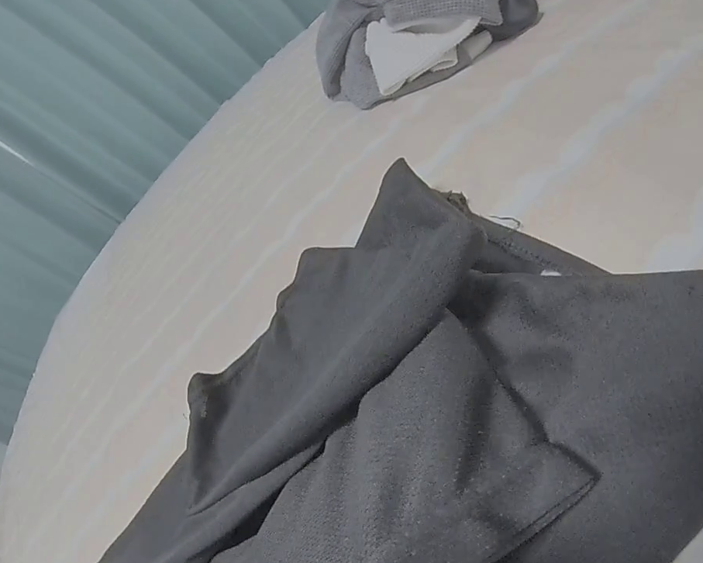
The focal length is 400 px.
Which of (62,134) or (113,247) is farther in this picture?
(62,134)

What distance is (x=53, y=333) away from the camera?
3.904 ft

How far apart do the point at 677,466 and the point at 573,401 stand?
0.035 meters

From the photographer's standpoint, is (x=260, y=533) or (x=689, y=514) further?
(x=260, y=533)

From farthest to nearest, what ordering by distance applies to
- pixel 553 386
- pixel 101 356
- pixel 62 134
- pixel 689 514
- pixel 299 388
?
1. pixel 62 134
2. pixel 101 356
3. pixel 299 388
4. pixel 553 386
5. pixel 689 514

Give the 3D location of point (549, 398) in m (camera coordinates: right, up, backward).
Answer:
(0.061, -0.033, -0.111)

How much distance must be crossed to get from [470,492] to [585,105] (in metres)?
0.209

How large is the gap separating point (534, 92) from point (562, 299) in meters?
0.167

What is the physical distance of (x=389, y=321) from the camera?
0.139 meters

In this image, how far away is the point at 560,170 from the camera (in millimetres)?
182

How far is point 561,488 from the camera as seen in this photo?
88 millimetres

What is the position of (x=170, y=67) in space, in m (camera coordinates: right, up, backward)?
(-0.607, 0.768, -1.316)

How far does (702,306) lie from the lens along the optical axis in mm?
96

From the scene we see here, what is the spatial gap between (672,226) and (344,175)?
22.7cm

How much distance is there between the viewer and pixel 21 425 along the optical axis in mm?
830

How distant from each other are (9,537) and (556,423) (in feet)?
2.702

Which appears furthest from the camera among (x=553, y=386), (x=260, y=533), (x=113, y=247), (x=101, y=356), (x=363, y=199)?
(x=113, y=247)

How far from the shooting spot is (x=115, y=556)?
20.0 cm

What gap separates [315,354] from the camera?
0.624ft

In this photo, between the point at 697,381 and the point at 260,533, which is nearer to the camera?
the point at 697,381

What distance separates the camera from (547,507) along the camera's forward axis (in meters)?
0.086

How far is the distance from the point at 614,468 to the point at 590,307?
5.3 centimetres

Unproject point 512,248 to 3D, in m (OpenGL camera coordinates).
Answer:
(0.068, 0.016, -0.169)
